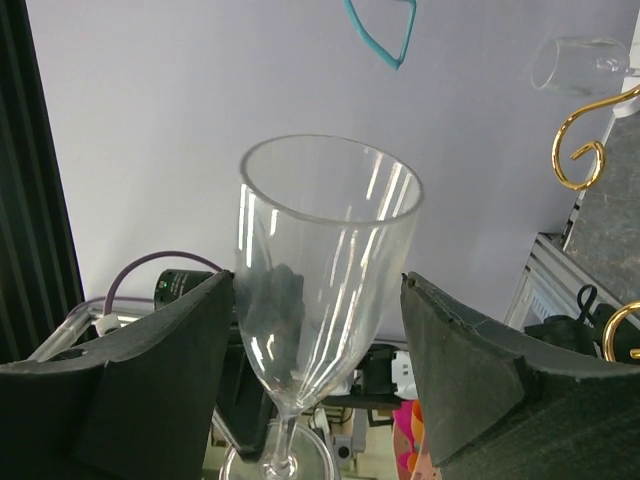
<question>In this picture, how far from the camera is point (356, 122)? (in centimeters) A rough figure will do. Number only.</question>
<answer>67</answer>
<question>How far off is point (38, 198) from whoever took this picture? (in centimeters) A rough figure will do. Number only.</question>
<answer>224</answer>
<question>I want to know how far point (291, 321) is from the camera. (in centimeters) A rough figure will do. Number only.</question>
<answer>12</answer>
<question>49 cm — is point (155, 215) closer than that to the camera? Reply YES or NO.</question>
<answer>NO</answer>
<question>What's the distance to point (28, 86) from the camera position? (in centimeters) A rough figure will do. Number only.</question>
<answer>206</answer>
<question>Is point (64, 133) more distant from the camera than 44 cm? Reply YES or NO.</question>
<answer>YES</answer>
